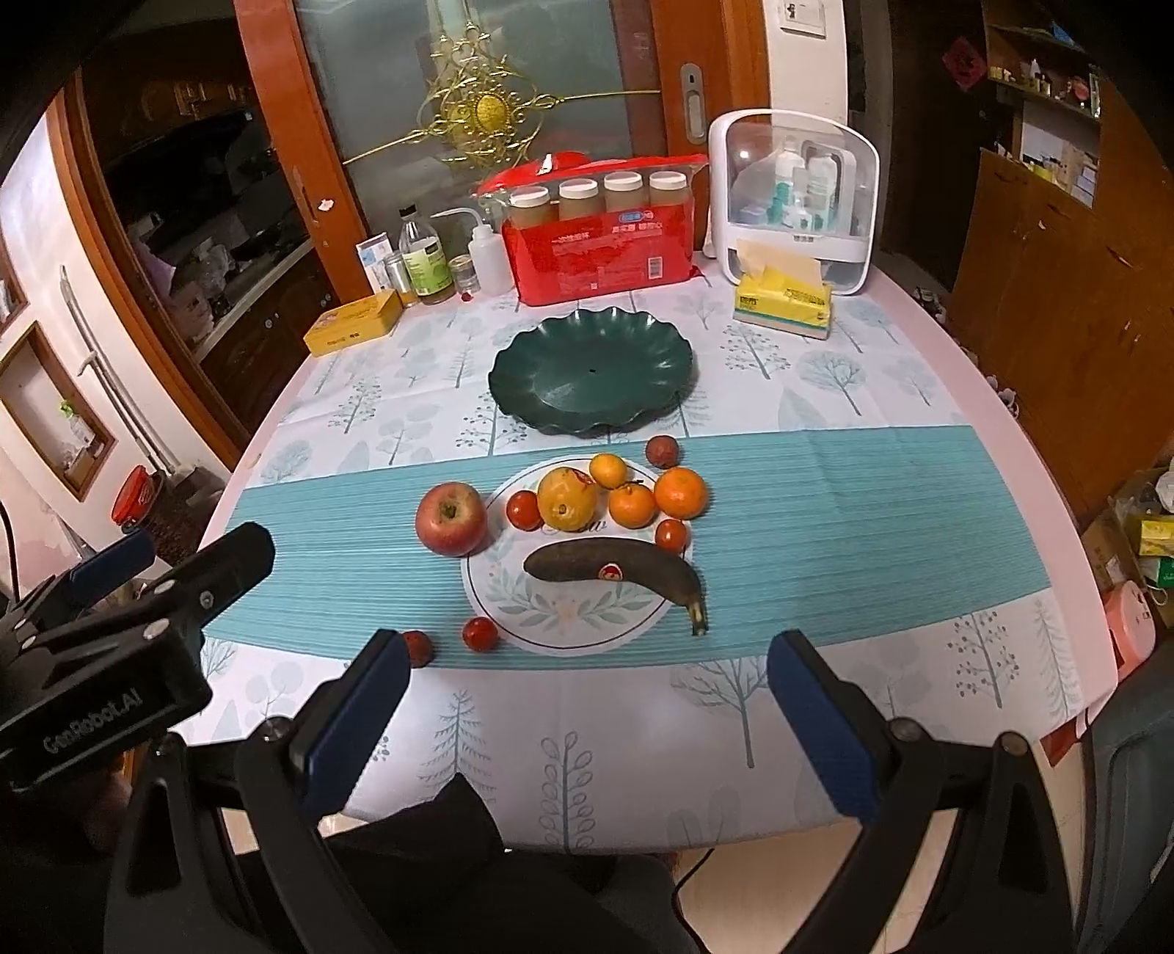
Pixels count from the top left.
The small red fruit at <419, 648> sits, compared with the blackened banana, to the left in the photo.
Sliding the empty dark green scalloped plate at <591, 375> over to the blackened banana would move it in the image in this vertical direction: down.
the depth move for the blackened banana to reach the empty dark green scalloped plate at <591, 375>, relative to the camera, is farther
